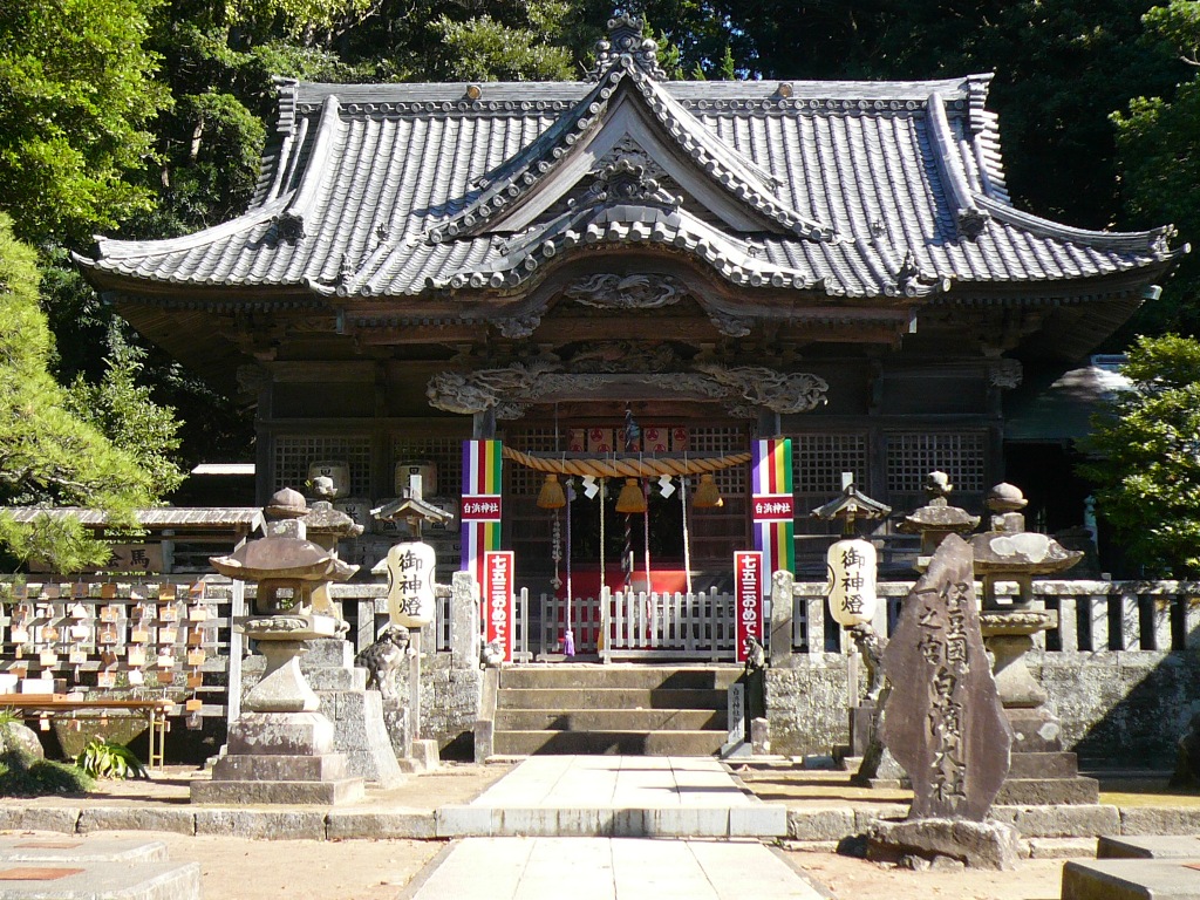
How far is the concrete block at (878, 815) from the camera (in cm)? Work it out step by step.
Endpoints: (854, 827), (904, 808)
True size ≈ 35.3 cm
Apparent size = √((904 − 854)² + (827 − 808)²) = 53 px
Focal length ≈ 1240 px
Distance from the camera = focal length × true size / apparent size = 1240 × 35.3 / 53 = 825.9 cm
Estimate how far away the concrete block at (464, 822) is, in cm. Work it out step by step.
Endpoints: (434, 823), (492, 820)
True size ≈ 38.1 cm
Apparent size = √((492 − 434)² + (823 − 820)²) = 58 px
Distance from the camera = focal length × true size / apparent size = 1240 × 38.1 / 58 = 814.6 cm
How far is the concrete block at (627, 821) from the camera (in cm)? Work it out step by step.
Endpoints: (609, 834), (650, 834)
True size ≈ 26.4 cm
Apparent size = 650 − 609 = 41 px
Distance from the camera = focal length × true size / apparent size = 1240 × 26.4 / 41 = 798.4 cm
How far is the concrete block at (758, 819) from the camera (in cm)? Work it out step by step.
Endpoints: (728, 822), (788, 822)
True size ≈ 38.9 cm
Apparent size = 788 − 728 = 60 px
Distance from the camera = focal length × true size / apparent size = 1240 × 38.9 / 60 = 803.9 cm
